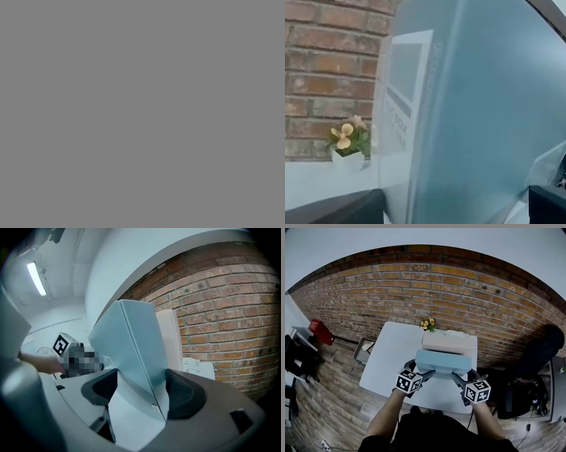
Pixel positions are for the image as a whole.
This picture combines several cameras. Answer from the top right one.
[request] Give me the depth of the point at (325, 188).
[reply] 35 centimetres
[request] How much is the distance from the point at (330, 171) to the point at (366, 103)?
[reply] 21 centimetres
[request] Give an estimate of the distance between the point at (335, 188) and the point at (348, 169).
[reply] 6 centimetres
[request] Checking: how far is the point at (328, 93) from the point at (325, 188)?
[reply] 23 centimetres
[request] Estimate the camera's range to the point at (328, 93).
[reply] 40 centimetres
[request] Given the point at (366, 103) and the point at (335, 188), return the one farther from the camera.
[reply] the point at (366, 103)
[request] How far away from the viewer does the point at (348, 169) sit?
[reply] 40 centimetres
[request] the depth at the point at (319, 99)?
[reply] 40 centimetres
